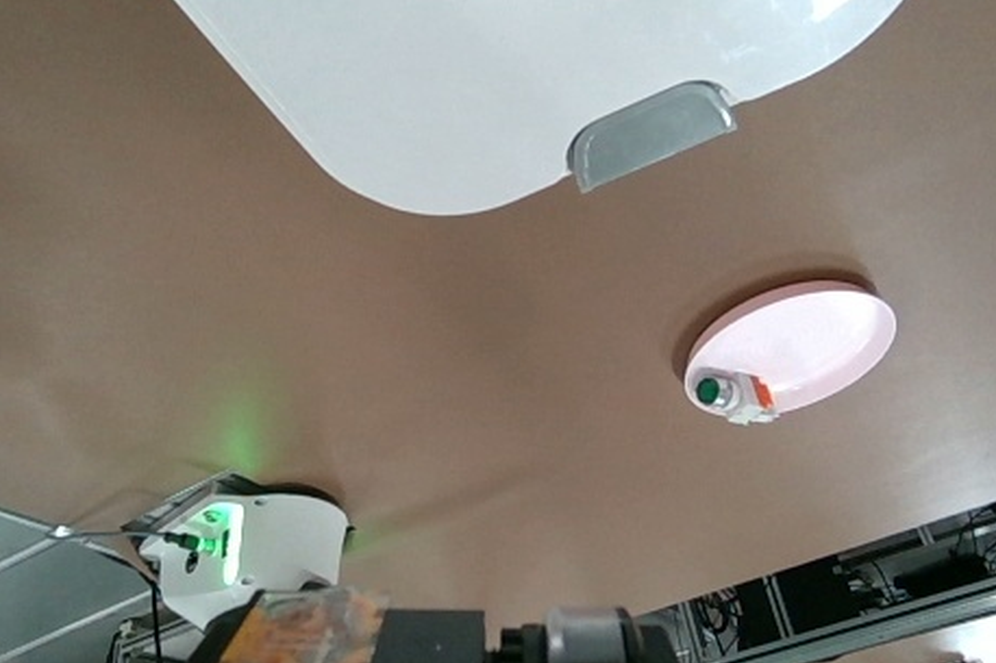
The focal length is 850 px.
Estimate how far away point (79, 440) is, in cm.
71.1
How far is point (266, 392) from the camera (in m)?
0.691
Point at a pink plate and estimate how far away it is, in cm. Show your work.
Position in the image: (812, 338)
Edges: (685, 382), (892, 314)
Apparent size = √((892 - 685)² + (382 - 314)²) = 218 px
Physical size ≈ 17.5 cm
Depth = focal length · physical size / apparent size = 850 · 17.5 / 218 = 68.2 cm
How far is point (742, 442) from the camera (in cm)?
88.0
